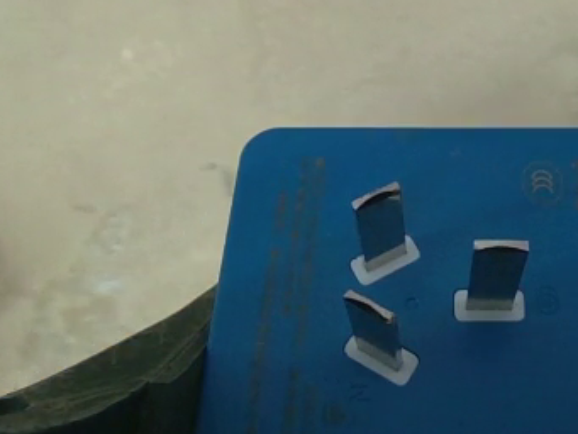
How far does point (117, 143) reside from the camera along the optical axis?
328 mm

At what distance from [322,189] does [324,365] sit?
1.04 inches

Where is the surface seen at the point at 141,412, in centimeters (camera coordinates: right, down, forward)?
(-1.4, 2.0, 8.3)

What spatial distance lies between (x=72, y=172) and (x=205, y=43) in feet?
0.28

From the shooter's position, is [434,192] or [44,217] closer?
[434,192]

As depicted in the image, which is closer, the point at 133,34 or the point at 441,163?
the point at 441,163

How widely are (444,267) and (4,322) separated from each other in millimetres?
313

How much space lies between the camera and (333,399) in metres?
0.09

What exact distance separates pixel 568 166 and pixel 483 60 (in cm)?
16.1

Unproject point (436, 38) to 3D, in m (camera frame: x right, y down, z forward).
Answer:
(0.053, -0.065, 0.260)

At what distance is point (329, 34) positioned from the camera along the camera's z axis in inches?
10.96

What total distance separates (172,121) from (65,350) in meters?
0.12

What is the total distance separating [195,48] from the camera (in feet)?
1.00

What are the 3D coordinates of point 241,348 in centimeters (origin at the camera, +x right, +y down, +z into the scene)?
(-0.5, 1.7, 9.9)

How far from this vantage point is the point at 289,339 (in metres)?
0.10

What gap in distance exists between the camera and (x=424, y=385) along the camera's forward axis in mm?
91

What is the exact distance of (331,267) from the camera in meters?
0.10

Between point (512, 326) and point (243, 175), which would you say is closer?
point (512, 326)

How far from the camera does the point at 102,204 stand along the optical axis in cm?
33.7

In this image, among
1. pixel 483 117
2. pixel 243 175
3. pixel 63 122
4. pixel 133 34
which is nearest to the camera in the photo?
pixel 243 175

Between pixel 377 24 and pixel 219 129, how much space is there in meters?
0.08

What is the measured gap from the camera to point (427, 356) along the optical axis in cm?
9.3

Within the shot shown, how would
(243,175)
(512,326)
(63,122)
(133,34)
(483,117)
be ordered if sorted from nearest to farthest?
(512,326) < (243,175) < (483,117) < (133,34) < (63,122)
